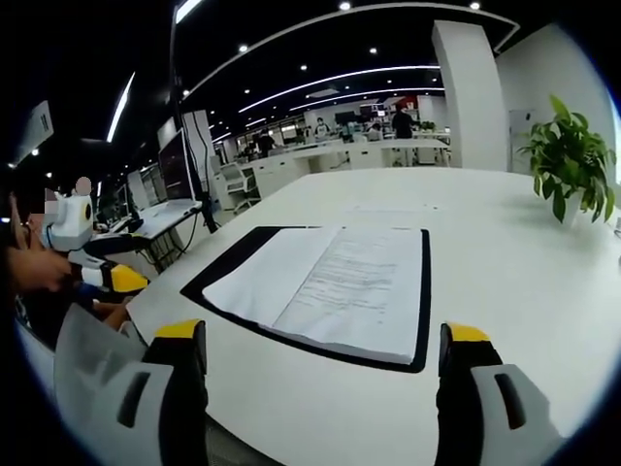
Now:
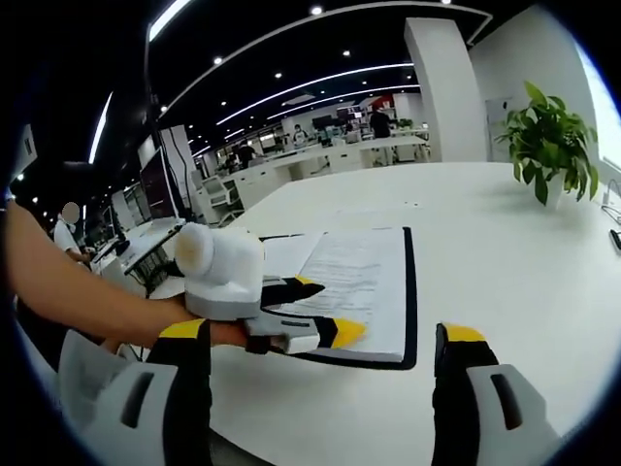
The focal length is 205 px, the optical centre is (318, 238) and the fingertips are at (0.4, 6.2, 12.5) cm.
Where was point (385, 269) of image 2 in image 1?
[401, 269]
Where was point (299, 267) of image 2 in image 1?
[314, 260]
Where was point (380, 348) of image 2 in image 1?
[390, 349]
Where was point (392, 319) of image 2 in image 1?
[404, 320]
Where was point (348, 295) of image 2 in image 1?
[363, 292]
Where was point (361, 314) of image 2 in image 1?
[374, 312]
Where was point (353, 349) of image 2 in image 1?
[364, 347]
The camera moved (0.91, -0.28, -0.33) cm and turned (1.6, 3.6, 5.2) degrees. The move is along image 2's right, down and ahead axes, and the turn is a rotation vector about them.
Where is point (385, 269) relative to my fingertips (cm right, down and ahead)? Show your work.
Same point in image 1: (401, 269)
Lens distortion: small
With the camera's turn undone = (401, 269) rotated by (-1.6, -3.6, -5.2) degrees = (389, 267)
Disparity in x = 389 - 385 = 4 px, too small to triangulate
Depth by eye ~ 31.5 cm
Right of the camera ~ 10.7 cm
Down from the camera ~ 4.9 cm
From the fingertips = (right, down, depth) - fingertips = (10.7, 4.9, 31.5) - (0.4, 6.2, 12.5) = (10.3, -1.3, 19.0) cm
If I closed now, would that point be between the fingertips? no
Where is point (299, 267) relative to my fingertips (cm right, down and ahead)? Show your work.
Same point in image 1: (314, 260)
Lens distortion: small
With the camera's turn undone = (314, 260) rotated by (-1.6, -3.6, -5.2) degrees = (303, 267)
Disparity in x = 303 - 299 = 4 px, too small to triangulate
Depth by eye ~ 38.6 cm
Right of the camera = (x - centre x) * depth / focal length = (299 - 318) * 38.6 / 205 = -3.6 cm
Down from the camera = (y - centre y) * depth / focal length = (267 - 238) * 38.6 / 205 = 5.5 cm
From the fingertips = (right, down, depth) - fingertips = (-3.6, 5.5, 38.6) - (0.4, 6.2, 12.5) = (-4.0, -0.7, 26.1) cm
If I closed now, would that point be between the fingertips? no
